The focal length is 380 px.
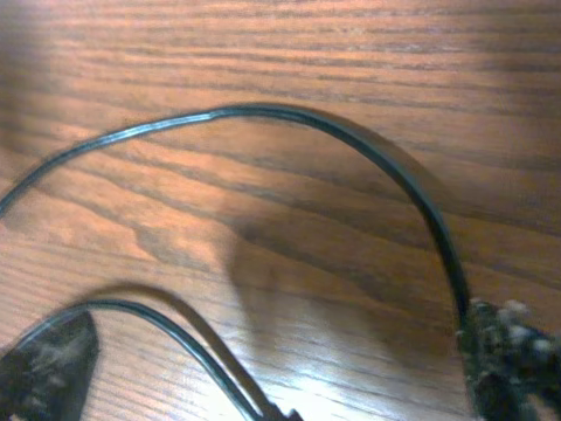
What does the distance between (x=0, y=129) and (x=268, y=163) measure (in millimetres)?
153

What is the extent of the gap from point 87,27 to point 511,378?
222 millimetres

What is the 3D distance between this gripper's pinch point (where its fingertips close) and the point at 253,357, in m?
0.045

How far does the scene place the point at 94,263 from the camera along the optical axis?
0.533 ft

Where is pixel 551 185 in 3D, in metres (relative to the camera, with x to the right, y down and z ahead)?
(0.083, -0.008, 0.117)

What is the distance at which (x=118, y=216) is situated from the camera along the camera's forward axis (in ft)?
0.533

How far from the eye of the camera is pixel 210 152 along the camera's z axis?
0.505ft

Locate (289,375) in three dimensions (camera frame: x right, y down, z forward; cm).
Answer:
(0.3, 5.7, 13.0)

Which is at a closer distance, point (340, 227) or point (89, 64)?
point (340, 227)

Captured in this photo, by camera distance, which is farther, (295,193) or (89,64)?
(89,64)

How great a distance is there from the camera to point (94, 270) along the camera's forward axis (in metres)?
0.162

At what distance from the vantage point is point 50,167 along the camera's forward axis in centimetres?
17.9

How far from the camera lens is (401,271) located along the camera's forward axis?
12.5cm

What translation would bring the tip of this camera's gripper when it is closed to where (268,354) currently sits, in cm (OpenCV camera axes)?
(-0.2, 1.7, 3.9)

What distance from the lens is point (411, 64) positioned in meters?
0.136

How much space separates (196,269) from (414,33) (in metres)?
0.119

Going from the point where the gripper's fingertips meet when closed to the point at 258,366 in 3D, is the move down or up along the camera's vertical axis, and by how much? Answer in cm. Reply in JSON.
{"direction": "down", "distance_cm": 2.1}

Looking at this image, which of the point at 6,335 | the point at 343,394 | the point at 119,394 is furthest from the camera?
the point at 6,335

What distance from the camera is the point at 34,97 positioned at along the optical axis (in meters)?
0.190

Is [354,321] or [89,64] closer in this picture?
[354,321]

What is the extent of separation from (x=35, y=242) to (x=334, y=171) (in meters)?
0.142

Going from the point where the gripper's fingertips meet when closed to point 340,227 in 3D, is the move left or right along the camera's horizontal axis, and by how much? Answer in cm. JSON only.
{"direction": "right", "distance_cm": 2.4}

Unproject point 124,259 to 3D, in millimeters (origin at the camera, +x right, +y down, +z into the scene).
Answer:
(-66, 20, 158)

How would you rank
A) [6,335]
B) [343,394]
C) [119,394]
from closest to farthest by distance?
[343,394]
[119,394]
[6,335]

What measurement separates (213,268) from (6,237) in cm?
11.4

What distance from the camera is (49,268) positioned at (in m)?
0.169
